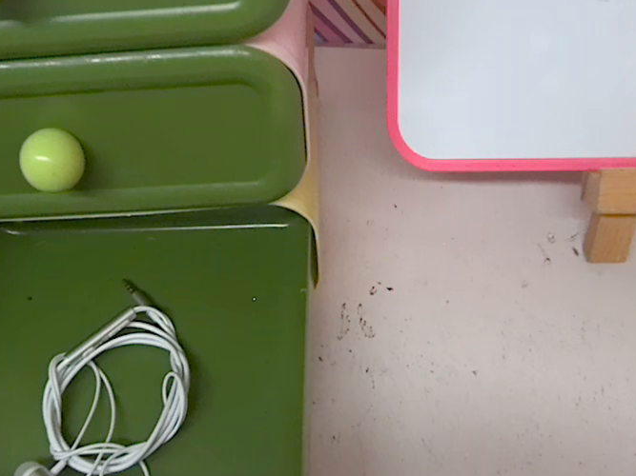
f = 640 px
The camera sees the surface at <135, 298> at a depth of 34.8 cm.
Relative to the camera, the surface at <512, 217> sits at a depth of 37.3 cm.
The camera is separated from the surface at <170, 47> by 24.1 cm.
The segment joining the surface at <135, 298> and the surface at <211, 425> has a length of 8.6 cm.
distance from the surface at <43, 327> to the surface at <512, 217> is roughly 26.8 cm
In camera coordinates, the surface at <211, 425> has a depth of 30.0 cm.
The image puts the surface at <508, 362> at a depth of 31.3 cm.
